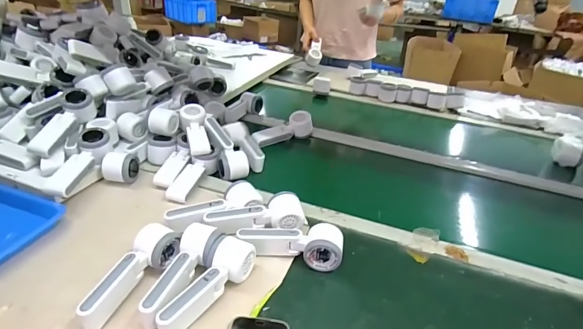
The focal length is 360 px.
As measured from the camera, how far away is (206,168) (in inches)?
30.64

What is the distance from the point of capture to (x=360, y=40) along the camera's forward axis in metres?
1.638

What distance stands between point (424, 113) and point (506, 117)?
0.885 feet

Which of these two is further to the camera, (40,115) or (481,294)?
(40,115)

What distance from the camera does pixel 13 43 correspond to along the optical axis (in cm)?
97.2

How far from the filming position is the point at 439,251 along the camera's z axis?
62.7cm

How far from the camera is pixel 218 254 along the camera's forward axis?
52.4 cm

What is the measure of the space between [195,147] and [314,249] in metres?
0.350

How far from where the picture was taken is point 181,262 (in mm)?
510

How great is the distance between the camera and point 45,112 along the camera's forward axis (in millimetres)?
774

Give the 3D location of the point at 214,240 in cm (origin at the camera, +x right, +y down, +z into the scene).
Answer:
(-11.7, 11.5, 54.8)

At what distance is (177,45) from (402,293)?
140.1cm

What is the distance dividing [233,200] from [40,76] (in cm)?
59.4

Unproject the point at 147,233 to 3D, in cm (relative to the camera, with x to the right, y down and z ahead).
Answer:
(-21.5, 10.3, 54.1)

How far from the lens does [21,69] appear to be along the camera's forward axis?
2.715 ft

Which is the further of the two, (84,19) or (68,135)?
(84,19)

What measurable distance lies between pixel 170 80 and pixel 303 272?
2.003 feet

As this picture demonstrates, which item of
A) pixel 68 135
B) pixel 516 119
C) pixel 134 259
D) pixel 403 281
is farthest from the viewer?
pixel 516 119

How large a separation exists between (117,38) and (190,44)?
57.3 centimetres

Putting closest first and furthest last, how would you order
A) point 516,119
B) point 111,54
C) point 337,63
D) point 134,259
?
point 134,259
point 111,54
point 516,119
point 337,63

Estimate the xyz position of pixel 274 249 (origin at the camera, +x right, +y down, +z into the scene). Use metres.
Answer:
(-0.028, 0.135, 0.582)

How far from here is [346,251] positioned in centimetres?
61.3

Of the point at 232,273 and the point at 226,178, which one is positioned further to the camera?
the point at 226,178
